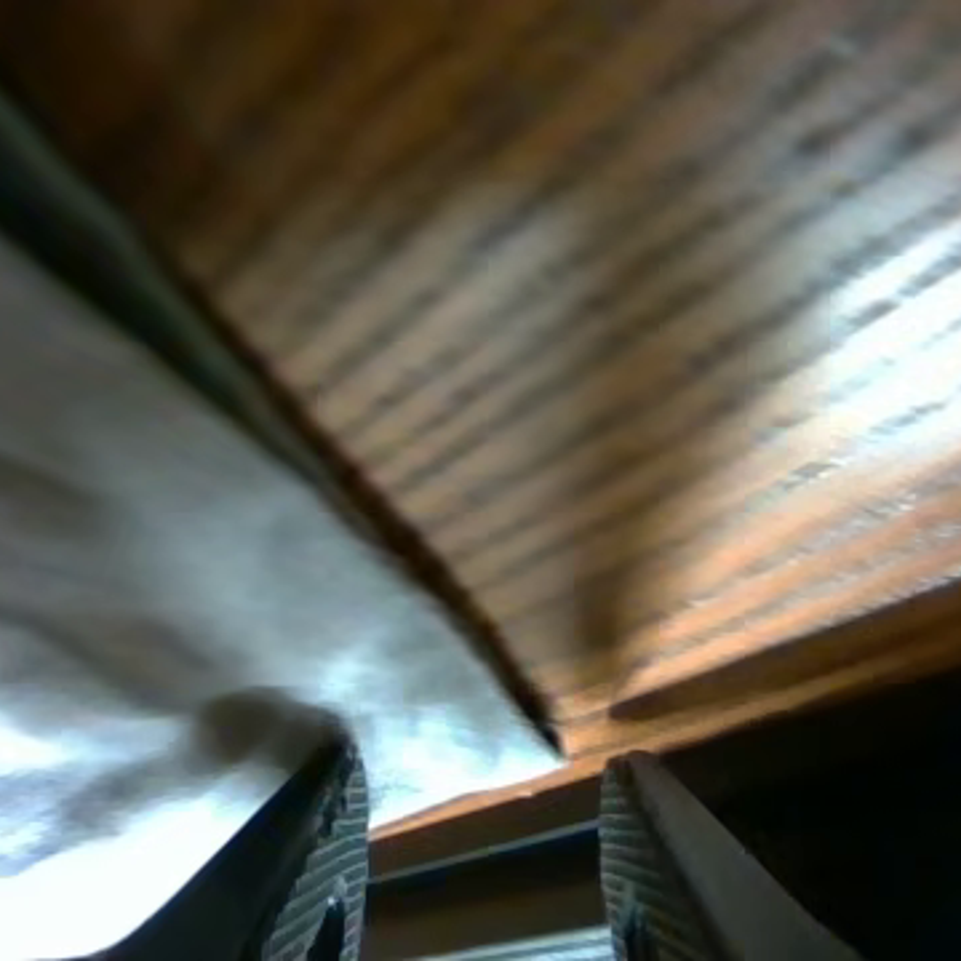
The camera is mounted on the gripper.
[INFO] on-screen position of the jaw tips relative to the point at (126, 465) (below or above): below
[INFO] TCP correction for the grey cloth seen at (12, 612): 4 centimetres left, then 3 centimetres up
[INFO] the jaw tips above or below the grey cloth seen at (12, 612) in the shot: below
